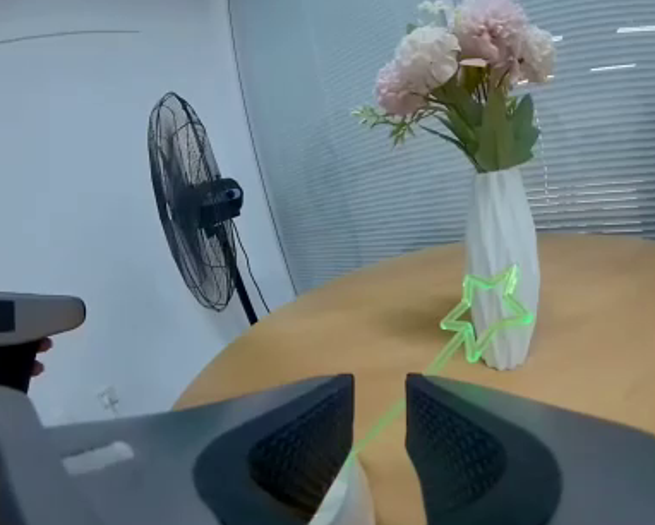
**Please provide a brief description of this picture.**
The picture shows a gripper in front of a round wooden table with flowers in a white vase and a green star-shaped stick, while a black fan stands near the wall.

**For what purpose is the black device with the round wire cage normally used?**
Circulating air for cooling

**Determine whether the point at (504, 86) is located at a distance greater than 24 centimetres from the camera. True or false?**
false

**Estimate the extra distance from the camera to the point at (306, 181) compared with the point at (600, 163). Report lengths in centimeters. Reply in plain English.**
The point at (306, 181) is 76.1 centimetres farther back.

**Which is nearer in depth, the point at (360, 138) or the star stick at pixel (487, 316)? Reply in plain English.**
Should be the star stick at pixel (487, 316).

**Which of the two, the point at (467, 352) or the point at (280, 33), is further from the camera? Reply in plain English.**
Probably the point at (280, 33).

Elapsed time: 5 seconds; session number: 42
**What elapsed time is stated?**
The stated elapsed time is 5 seconds.

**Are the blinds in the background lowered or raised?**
The blinds are lowered.

